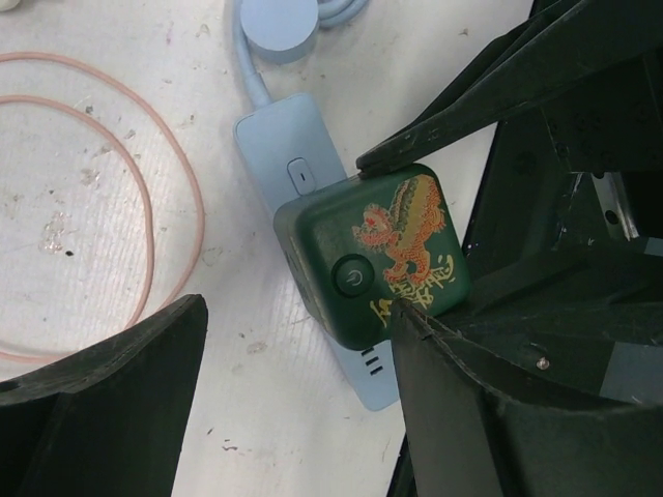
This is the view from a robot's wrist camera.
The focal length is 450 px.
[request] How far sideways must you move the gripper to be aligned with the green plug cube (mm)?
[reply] 24 millimetres right
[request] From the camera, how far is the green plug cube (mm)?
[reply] 154 millimetres
